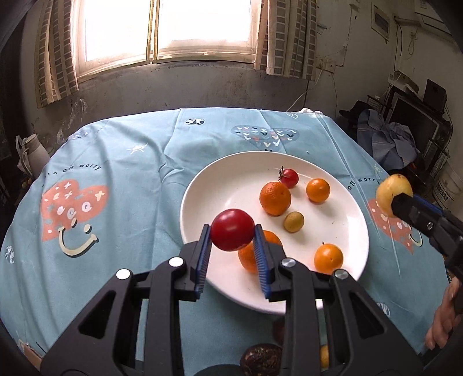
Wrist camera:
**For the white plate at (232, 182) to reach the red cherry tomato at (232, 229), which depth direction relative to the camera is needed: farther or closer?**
closer

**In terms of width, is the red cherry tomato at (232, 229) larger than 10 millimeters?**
Yep.

